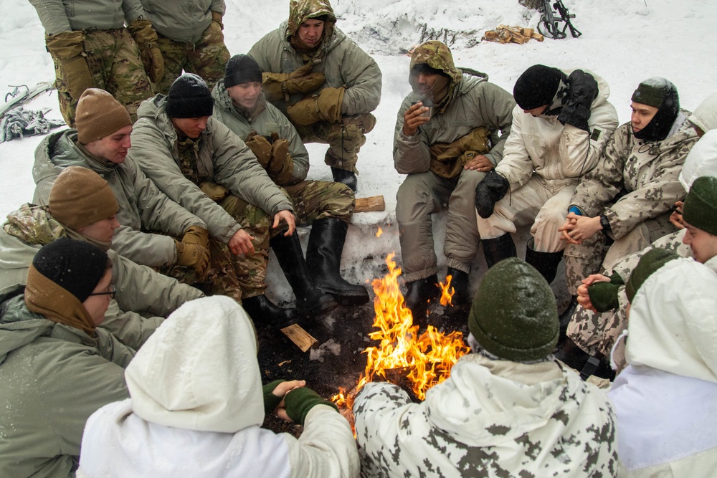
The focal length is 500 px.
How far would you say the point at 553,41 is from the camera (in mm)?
8703

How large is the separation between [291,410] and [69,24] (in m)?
4.95

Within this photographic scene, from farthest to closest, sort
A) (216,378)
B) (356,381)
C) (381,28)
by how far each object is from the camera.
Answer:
(381,28) → (356,381) → (216,378)

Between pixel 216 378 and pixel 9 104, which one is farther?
pixel 9 104

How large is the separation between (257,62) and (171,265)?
8.13 ft

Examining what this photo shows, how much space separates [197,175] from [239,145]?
0.50m

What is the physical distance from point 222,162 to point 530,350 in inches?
148

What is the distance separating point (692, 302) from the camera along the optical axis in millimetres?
2074

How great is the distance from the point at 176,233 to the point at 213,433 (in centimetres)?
285

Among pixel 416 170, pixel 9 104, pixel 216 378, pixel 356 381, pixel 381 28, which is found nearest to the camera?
pixel 216 378

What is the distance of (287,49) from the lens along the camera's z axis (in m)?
5.59

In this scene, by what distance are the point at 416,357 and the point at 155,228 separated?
2.54 metres

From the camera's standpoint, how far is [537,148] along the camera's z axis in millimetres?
4641

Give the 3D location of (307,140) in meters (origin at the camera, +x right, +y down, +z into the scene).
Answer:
(-0.61, -1.20, 6.06)

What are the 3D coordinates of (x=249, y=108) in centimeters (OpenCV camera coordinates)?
(-113, -135, 517)

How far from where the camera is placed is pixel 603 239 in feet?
14.3

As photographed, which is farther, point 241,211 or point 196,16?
point 196,16

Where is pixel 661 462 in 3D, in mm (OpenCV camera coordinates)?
(1307, 965, 2158)

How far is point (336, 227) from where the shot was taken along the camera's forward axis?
515 cm

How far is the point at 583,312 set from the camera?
4.00 metres

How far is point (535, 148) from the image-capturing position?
15.3 ft

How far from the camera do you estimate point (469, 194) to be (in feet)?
16.0

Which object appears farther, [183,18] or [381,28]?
[381,28]
